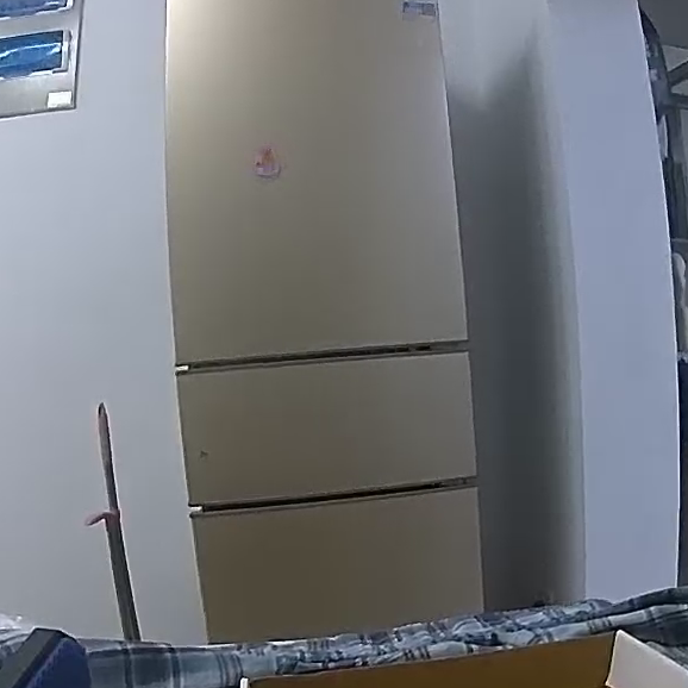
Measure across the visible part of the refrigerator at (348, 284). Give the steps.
Real size ~ 51.8 cm
Opposite edges: (172, 297), (462, 277)
Size in the image = sqrt((462 - 172)**2 + (297 - 277)**2) = 291 px
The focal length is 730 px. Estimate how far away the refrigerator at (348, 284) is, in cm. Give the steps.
Depth = focal length * real size / size in the image = 730 * 51.8 / 291 = 129.9 cm
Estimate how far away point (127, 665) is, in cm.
43.8
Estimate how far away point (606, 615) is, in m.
0.526
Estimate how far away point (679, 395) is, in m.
1.502
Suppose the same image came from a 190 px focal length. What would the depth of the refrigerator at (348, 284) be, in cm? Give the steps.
Depth = focal length * real size / size in the image = 190 * 51.8 / 291 = 33.8 cm
